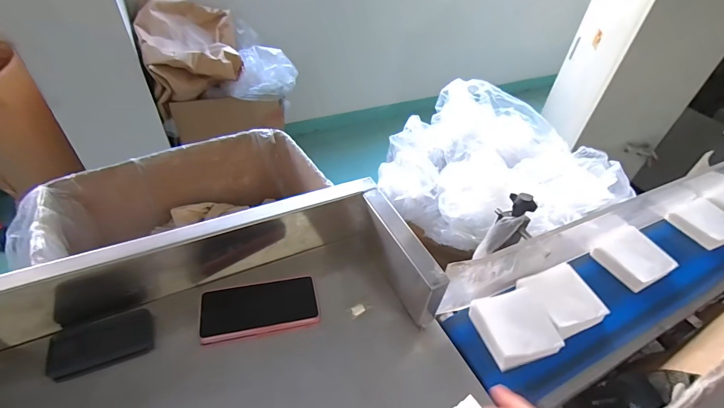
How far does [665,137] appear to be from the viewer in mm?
1474

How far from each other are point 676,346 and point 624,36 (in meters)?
1.245

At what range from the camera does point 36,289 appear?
447mm

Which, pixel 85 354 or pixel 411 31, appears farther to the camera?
pixel 411 31

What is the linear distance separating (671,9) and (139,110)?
2278 millimetres

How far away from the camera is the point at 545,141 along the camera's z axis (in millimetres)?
1185

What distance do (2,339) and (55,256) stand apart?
1.030ft

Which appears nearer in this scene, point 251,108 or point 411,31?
point 251,108

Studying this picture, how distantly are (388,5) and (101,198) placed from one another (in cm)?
191.8

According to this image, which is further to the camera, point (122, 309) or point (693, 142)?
point (693, 142)

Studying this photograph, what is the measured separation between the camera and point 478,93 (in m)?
1.275

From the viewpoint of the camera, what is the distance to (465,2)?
7.019 ft

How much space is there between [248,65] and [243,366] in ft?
4.827

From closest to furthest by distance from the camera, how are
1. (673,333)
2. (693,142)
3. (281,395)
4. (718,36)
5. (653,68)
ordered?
(281,395)
(673,333)
(718,36)
(653,68)
(693,142)

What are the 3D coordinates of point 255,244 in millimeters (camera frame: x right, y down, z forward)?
(-165, 62, 554)

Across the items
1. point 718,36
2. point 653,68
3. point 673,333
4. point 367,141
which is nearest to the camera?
point 673,333

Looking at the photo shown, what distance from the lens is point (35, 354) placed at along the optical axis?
44.4 centimetres

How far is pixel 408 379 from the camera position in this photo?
47.9cm

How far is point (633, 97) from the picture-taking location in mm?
1397

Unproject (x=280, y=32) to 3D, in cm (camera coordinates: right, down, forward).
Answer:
(-46.0, -96.6, 200.7)

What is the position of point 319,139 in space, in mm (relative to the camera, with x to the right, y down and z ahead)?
(-242, -366, 2033)

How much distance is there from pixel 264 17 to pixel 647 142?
6.325 feet

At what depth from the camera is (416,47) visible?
2.279m
